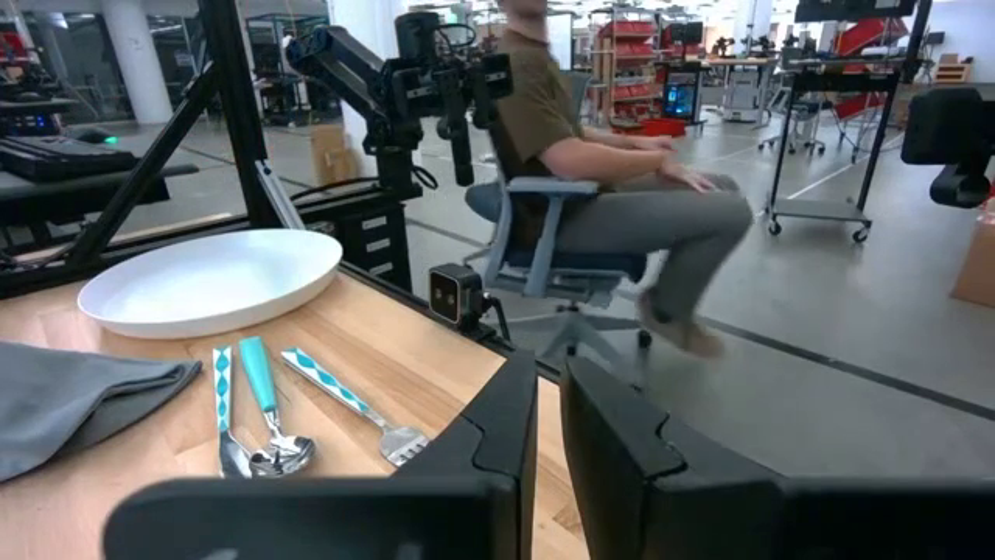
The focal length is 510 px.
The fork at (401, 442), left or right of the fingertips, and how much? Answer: 3.0in to the left.
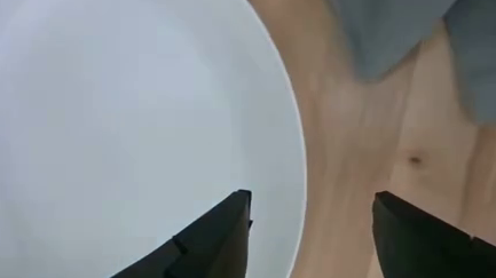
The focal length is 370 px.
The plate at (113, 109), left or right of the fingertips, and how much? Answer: 4.6in to the left.
